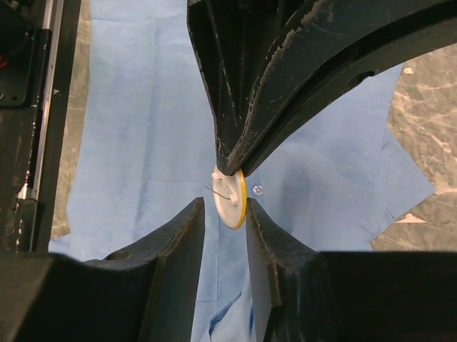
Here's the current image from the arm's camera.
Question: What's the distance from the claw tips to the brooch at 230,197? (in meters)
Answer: 0.005 m

